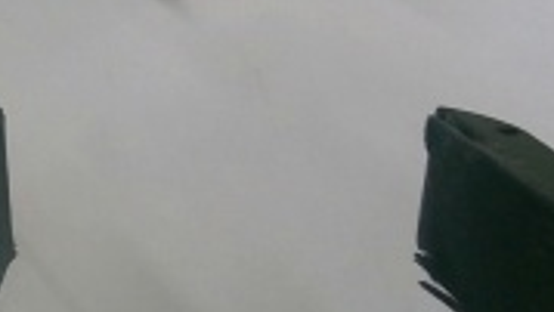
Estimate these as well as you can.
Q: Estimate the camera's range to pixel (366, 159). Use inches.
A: 7.8 inches.
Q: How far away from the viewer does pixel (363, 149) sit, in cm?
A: 20.0 centimetres.
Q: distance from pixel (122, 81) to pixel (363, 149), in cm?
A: 7.4 centimetres.
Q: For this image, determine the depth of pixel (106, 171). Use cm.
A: 18.2 centimetres.
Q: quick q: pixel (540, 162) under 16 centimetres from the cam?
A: Yes.
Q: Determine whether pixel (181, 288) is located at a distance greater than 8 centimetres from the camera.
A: Yes.
